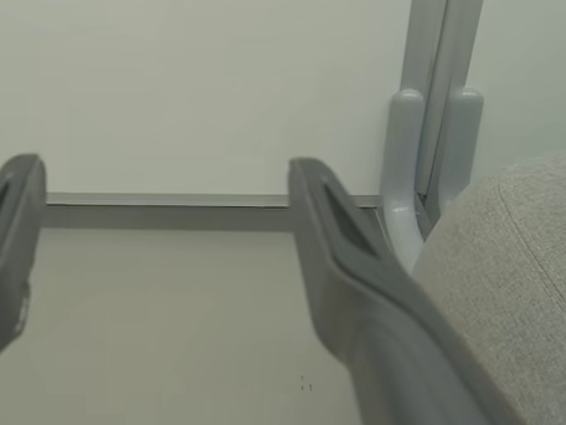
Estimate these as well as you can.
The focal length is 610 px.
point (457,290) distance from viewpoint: 0.438 m
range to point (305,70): 0.742 m
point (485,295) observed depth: 0.409 m
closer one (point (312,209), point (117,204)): Point (312,209)
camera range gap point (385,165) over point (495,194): 0.360 m
